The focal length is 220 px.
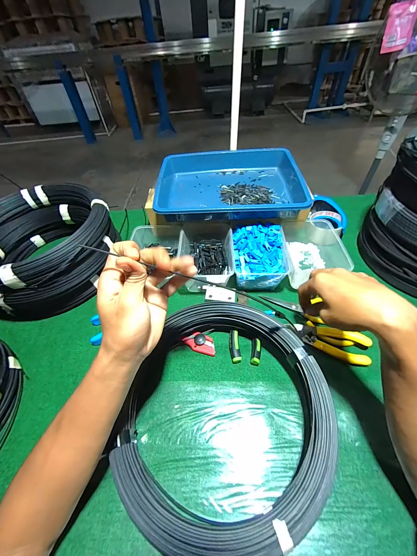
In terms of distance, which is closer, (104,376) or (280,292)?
(104,376)

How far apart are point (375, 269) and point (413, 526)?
0.42 metres

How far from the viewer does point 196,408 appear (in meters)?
0.35

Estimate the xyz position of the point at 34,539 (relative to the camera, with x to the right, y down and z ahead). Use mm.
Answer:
(-170, 255, 219)

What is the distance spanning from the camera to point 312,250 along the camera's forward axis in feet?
1.84

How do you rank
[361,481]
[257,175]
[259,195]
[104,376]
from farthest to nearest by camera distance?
[257,175] → [259,195] → [361,481] → [104,376]

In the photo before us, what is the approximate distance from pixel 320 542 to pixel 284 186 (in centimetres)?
64.2

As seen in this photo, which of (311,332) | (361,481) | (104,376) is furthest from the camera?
(311,332)

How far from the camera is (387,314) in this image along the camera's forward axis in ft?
0.74

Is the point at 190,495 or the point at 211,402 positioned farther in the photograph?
the point at 211,402

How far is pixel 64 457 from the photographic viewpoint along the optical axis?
0.746 ft

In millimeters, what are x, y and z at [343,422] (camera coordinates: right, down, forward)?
(197, 210, 326)

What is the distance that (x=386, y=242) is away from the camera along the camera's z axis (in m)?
0.47

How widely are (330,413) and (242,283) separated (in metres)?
0.27

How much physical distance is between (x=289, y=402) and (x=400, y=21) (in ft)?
4.51

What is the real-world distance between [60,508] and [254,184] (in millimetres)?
670

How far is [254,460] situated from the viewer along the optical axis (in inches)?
12.08

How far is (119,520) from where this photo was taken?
0.910ft

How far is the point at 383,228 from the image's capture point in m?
0.46

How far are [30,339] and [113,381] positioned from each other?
0.34m

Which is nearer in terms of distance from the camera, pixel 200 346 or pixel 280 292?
pixel 200 346

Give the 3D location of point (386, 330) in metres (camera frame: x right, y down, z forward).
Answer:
(0.176, 0.052, 0.223)

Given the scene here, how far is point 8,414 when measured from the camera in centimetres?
36.4
